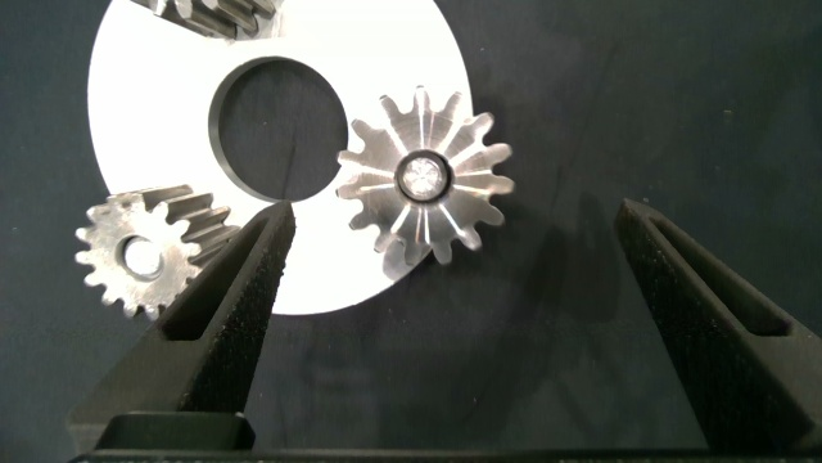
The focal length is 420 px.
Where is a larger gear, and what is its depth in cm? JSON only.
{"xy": [424, 181], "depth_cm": 11.1}
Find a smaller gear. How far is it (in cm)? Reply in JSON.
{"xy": [158, 233], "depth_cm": 12.7}
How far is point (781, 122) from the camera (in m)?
0.143
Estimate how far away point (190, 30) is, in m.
0.127
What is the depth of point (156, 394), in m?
0.066
